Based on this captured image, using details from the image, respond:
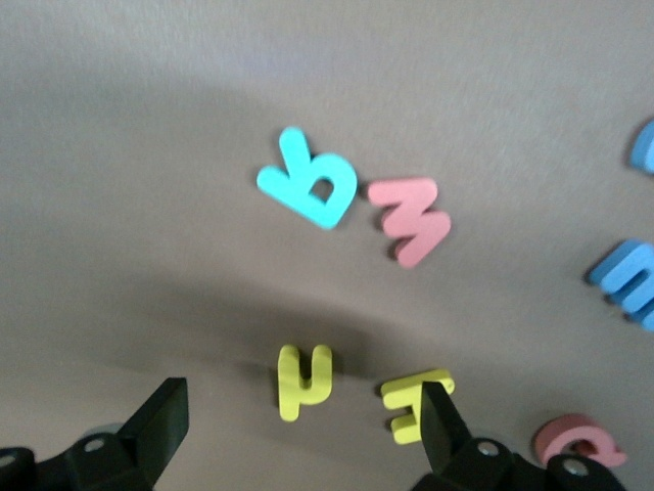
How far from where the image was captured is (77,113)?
144mm

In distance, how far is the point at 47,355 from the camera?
0.173 meters

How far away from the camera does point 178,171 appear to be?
0.151m

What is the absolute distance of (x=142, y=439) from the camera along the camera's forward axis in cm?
11.5

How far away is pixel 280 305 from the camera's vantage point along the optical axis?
0.168 meters

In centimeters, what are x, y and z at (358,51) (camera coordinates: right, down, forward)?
(1.0, -7.0, 14.0)

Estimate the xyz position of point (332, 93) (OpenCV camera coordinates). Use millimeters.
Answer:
(1, -57, 144)

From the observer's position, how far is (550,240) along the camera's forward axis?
16.1 centimetres

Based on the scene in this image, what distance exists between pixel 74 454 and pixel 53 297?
0.089 meters

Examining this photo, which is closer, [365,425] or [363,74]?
[363,74]

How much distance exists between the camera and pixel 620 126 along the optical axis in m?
0.148

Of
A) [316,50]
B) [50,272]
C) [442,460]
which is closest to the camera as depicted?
[442,460]

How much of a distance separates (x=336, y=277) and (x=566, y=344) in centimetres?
10.8

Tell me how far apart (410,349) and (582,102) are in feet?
0.388

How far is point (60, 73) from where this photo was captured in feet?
0.459

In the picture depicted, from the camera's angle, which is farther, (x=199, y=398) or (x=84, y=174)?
(x=199, y=398)

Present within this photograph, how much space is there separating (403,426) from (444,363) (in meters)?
0.034

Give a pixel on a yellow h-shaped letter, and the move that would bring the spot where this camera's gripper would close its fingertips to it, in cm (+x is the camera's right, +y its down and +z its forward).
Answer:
(289, 384), offset (-0.7, -0.4, 0.7)
